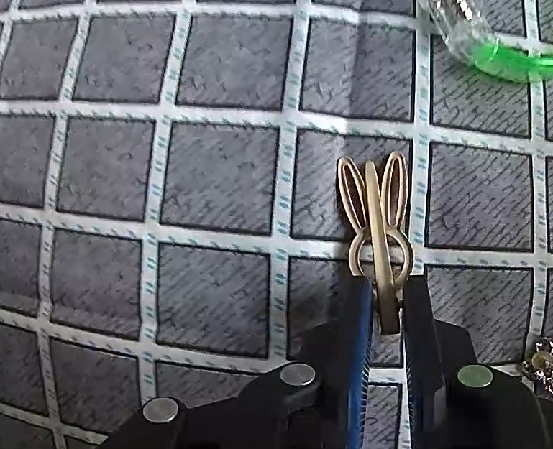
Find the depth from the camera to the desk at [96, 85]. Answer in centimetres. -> About 14.8 cm from the camera.
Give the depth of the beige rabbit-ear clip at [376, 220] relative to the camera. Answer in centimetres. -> Estimated at 13.3 cm.
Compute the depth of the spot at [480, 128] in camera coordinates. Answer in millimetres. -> 133 mm or so.
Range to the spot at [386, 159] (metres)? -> Around 0.136 m.
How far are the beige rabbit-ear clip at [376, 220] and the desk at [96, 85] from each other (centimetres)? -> Roughly 11.0 cm in a straight line.
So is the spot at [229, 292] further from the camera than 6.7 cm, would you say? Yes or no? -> Yes
